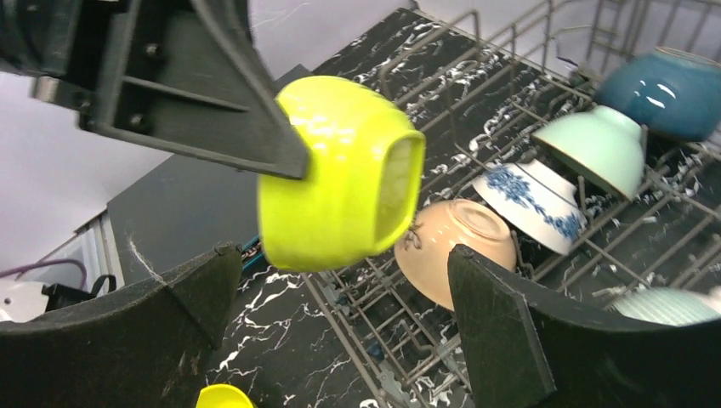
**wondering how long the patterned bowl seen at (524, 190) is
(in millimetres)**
101 mm

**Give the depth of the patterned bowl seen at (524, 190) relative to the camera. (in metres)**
0.340 m

